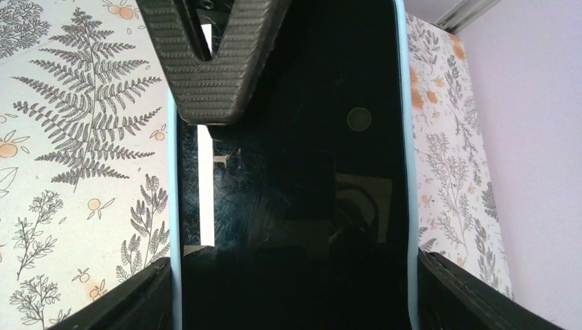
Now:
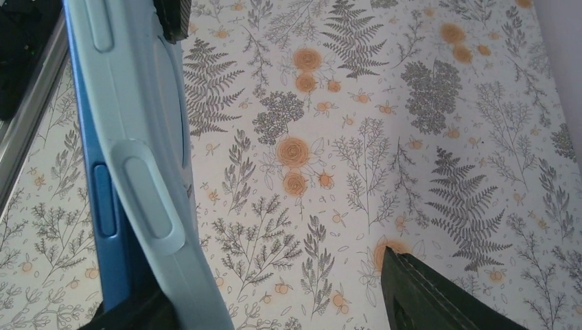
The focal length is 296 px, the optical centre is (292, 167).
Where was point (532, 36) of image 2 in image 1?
[466, 89]
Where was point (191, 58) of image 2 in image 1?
[65, 41]
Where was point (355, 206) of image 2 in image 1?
hidden
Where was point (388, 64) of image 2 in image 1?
hidden
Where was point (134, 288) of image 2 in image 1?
on the gripper
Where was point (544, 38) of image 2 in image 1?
[474, 93]
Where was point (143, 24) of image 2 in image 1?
moved
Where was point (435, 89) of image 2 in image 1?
hidden
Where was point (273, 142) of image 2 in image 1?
hidden
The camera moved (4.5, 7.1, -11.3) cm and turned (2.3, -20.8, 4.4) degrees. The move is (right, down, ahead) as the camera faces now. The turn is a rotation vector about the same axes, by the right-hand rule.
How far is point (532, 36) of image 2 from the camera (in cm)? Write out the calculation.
Same point in image 1: (466, 89)
Lens distortion: small
With the camera's turn undone = (466, 89) rotated by (-2.3, 20.8, -4.4) degrees = (646, 53)
Disparity in x = 646 - 532 = 114 px
Pixels from centre = 646 - 292 = 354 px
Depth = (focal length * move right - pixels from centre * move ahead) / disparity = (296 * 4.5 - 354 * (-11.3)) / 114 = (1332 - (-4000.2)) / 114 = 5332.2 / 114 = 46.8 cm
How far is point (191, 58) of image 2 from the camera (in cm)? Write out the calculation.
Same point in image 1: (65, 41)
Lens distortion: small
With the camera's turn undone = (65, 41) rotated by (-2.3, 20.8, -4.4) degrees = (199, 86)
Disparity in y = 86 - 58 = 28 px
Pixels from centre = 86 - 167 = -81 px
Depth = (focal length * move down - pixels from centre * move ahead) / disparity = (296 * 7.1 - (-81) * (-11.3)) / 28 = (2101.6 - 915.3) / 28 = 1186.3 / 28 = 42.4 cm
